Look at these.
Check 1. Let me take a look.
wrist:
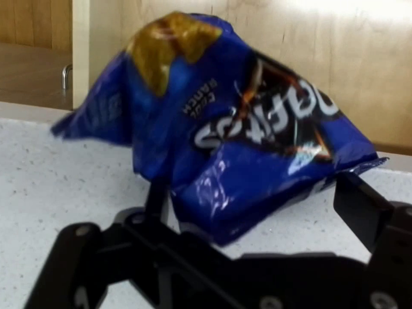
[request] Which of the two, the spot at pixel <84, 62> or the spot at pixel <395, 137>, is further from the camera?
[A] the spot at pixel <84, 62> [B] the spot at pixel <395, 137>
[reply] [B]
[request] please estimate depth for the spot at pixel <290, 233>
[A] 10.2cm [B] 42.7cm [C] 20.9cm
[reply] [C]
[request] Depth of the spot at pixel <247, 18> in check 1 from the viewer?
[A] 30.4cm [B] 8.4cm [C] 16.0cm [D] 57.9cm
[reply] [A]
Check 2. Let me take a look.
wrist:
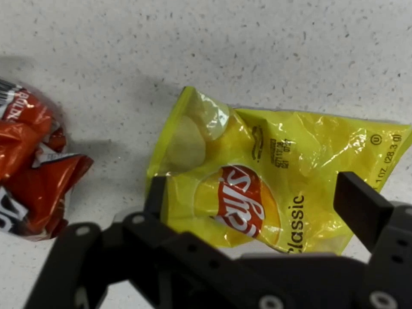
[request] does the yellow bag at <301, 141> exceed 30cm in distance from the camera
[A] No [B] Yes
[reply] [A]
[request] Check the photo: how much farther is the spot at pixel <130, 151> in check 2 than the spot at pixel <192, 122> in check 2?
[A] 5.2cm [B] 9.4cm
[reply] [A]
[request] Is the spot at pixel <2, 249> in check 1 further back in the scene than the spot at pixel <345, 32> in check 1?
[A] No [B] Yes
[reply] [A]
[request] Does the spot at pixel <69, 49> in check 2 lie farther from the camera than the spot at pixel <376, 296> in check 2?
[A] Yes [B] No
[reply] [A]
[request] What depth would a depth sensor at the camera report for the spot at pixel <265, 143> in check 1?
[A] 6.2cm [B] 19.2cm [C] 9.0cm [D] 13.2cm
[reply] [D]
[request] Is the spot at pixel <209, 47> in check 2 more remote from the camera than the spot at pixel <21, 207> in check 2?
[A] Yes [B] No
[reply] [A]
